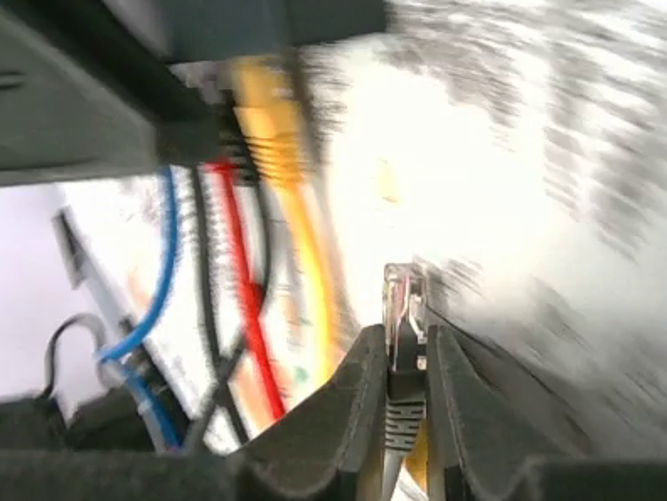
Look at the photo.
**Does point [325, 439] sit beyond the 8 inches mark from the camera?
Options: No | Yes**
No

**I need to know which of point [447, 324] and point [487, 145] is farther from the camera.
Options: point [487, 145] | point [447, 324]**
point [447, 324]

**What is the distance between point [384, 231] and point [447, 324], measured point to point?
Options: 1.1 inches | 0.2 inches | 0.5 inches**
1.1 inches

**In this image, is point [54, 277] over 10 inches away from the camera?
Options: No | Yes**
Yes

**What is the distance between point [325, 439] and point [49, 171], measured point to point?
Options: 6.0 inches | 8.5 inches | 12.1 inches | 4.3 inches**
4.3 inches

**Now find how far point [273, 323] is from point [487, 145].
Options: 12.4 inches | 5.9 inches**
5.9 inches

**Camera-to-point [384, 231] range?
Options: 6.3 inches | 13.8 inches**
6.3 inches

